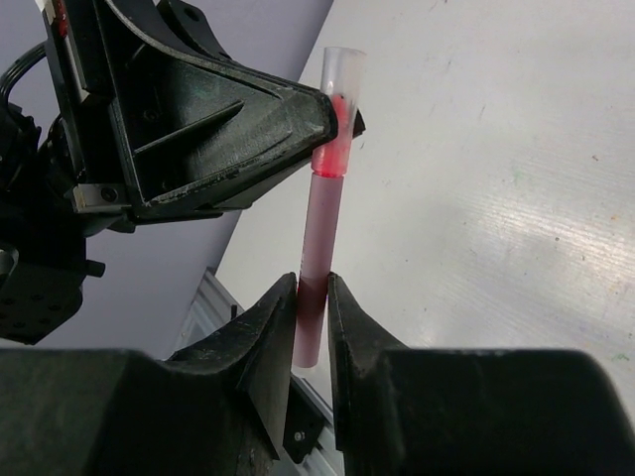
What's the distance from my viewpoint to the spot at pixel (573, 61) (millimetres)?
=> 362
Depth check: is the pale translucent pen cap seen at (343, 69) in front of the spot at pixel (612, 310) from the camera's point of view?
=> Yep
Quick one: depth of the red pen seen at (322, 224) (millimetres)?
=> 133
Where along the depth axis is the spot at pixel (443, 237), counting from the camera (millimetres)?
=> 416
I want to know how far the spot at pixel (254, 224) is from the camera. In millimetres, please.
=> 675
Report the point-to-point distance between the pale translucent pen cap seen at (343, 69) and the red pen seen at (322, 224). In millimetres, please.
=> 50
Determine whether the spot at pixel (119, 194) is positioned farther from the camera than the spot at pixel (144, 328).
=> Nope
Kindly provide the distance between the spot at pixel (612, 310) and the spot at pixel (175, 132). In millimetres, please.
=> 333
